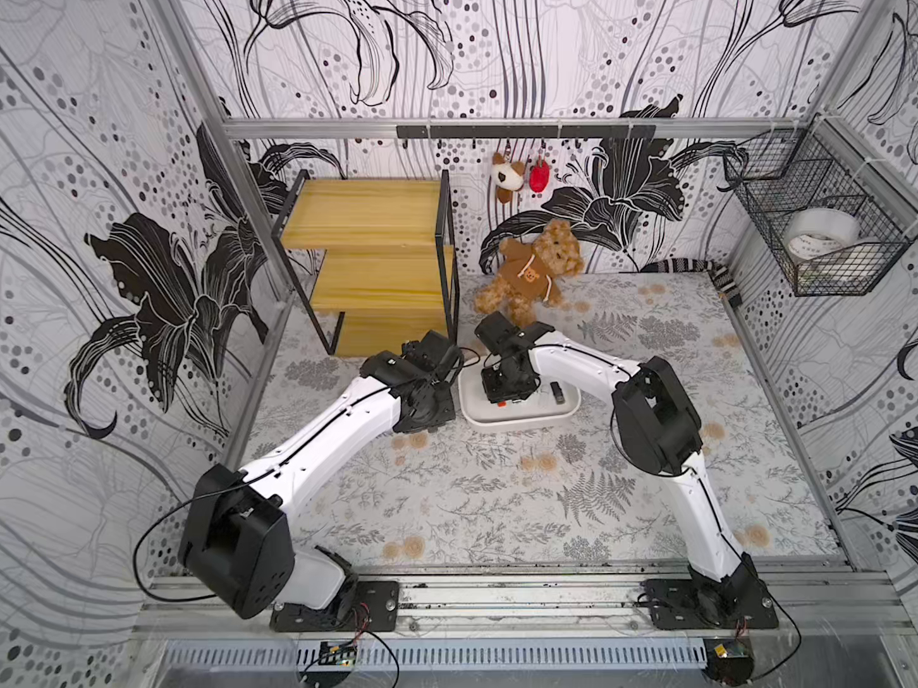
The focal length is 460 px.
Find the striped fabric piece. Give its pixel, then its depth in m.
(721, 273), 1.234 m
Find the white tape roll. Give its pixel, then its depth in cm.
(817, 230), 73.5 cm
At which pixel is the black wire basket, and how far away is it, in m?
(834, 222), 0.739 m
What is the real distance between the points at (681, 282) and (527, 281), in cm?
43.3
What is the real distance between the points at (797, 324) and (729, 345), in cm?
14.2
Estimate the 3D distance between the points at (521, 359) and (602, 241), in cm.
56.2
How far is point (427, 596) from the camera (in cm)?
77.7
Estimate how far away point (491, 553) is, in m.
0.81
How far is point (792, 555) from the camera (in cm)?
80.1
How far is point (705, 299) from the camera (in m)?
1.19
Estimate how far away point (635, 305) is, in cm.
117.1
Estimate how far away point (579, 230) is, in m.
1.17
